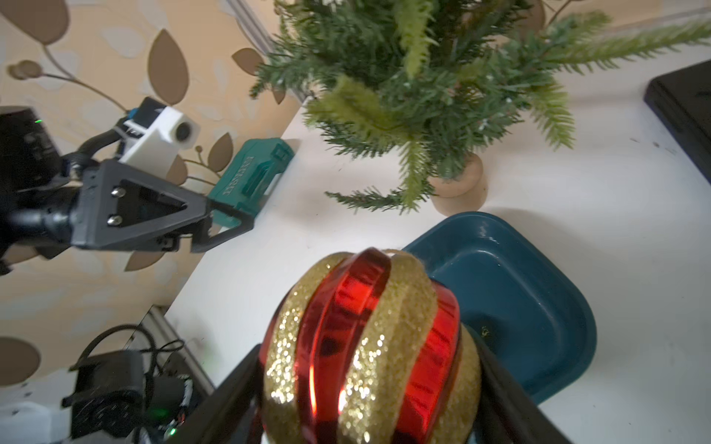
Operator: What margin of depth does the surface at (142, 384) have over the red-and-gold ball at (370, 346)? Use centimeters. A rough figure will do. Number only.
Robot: 30
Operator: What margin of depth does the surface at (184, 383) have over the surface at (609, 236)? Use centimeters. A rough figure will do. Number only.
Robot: 17
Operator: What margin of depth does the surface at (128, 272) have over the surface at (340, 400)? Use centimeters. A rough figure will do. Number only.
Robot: 54
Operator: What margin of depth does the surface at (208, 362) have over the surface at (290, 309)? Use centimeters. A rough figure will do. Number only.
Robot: 37
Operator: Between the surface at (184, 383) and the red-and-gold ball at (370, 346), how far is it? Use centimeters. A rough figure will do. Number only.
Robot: 53
